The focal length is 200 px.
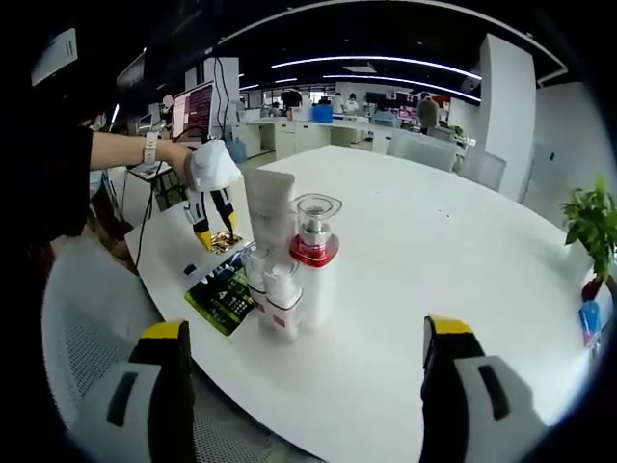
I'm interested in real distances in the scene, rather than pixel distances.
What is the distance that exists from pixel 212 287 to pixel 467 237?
55.6 centimetres

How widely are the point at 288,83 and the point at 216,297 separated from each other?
623.2 cm

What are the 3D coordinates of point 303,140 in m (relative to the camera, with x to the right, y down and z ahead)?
(-0.049, -1.297, 2.708)

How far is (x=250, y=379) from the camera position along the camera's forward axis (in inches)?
6.93

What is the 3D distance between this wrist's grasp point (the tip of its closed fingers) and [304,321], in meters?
0.101

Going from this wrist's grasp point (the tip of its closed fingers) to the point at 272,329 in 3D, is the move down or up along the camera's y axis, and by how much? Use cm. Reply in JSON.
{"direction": "down", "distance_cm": 6.5}

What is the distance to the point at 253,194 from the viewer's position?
0.182 metres

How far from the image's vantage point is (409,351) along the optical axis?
0.197 metres

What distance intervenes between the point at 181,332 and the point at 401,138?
1.337m

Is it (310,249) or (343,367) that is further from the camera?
(343,367)

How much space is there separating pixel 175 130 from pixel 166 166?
32.8 centimetres

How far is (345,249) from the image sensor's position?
366 mm

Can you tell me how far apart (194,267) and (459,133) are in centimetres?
544.0

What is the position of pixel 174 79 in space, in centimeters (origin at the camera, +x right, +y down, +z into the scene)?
(-309.7, -356.5, 299.3)

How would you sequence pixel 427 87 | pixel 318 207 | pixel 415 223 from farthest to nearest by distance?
1. pixel 427 87
2. pixel 415 223
3. pixel 318 207

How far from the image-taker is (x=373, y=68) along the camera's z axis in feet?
12.974

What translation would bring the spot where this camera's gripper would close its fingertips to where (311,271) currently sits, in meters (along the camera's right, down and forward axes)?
(-0.007, -0.021, 0.043)

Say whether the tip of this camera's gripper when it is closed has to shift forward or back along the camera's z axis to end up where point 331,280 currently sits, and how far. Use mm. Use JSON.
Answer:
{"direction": "forward", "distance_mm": 63}

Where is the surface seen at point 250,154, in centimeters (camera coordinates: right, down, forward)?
(-105.9, -143.1, 353.1)

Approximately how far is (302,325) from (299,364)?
4.8 cm

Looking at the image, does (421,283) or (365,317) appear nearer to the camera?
(365,317)

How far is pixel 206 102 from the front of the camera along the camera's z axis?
0.513 metres

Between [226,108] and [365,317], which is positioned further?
[226,108]

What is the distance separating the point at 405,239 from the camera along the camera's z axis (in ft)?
1.263

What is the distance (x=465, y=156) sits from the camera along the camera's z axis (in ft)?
4.154

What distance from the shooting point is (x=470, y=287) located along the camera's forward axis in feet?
0.870

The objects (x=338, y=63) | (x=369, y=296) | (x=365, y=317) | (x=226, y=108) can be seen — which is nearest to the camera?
(x=365, y=317)
